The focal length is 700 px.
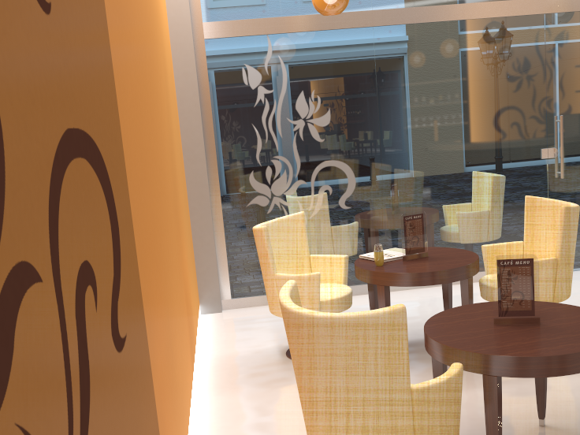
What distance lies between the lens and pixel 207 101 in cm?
639

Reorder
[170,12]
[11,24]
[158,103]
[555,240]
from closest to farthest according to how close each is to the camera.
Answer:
1. [11,24]
2. [158,103]
3. [555,240]
4. [170,12]

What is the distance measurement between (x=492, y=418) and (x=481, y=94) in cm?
433

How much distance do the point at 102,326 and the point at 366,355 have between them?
1204 mm

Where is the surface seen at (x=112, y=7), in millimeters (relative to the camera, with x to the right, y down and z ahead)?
(-622, -734, 2486)

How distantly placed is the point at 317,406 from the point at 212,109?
4125mm

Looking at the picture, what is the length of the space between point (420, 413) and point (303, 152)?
4.14m

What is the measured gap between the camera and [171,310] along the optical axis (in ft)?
11.5

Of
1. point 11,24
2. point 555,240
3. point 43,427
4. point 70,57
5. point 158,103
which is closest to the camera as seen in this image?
point 43,427

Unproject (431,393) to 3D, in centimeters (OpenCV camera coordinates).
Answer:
(54, 68, 266)

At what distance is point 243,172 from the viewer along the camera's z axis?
6.52 metres

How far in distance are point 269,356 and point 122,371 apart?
3398 mm

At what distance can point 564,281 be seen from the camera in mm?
4706

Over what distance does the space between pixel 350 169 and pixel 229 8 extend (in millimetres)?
1818

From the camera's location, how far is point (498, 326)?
3.27 metres

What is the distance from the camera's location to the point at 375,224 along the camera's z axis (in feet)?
22.0

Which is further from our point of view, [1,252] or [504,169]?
[504,169]

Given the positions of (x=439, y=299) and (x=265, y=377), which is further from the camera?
(x=439, y=299)

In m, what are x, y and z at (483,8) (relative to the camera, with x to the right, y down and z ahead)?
(1.79, -1.93, 6.55)

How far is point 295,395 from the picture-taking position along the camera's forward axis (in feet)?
14.4

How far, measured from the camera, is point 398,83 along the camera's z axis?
6565 millimetres

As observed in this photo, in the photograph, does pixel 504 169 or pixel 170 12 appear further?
pixel 504 169

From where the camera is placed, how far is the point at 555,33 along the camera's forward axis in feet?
21.9
